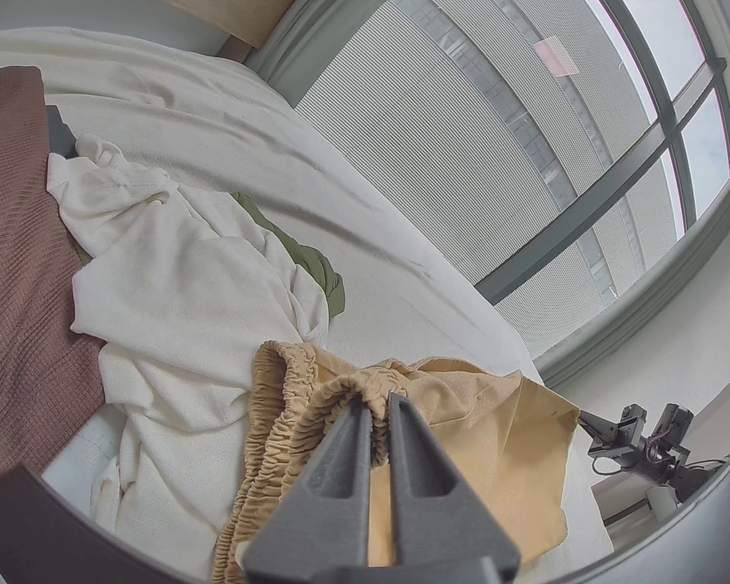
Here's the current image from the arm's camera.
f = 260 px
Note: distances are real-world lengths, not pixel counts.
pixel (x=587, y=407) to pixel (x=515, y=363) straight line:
126.6 centimeters
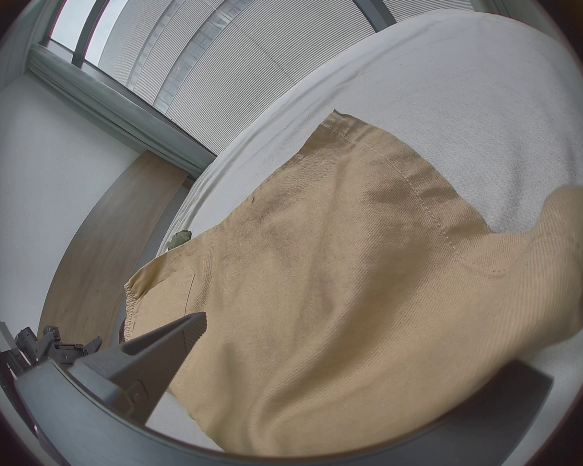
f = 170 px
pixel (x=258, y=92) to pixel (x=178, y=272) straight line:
104.7 centimeters
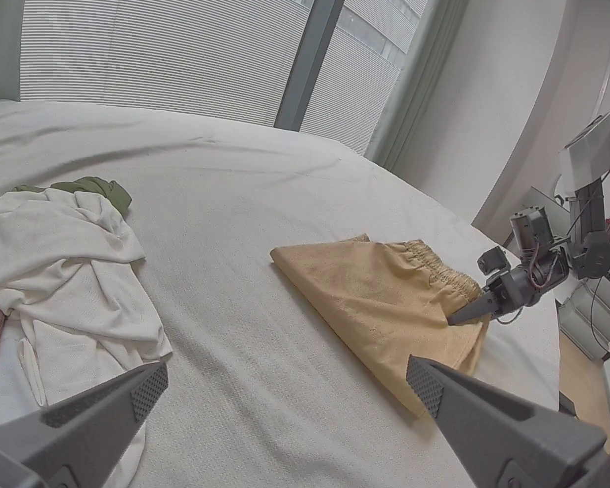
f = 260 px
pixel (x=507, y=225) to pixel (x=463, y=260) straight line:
199.0 centimeters
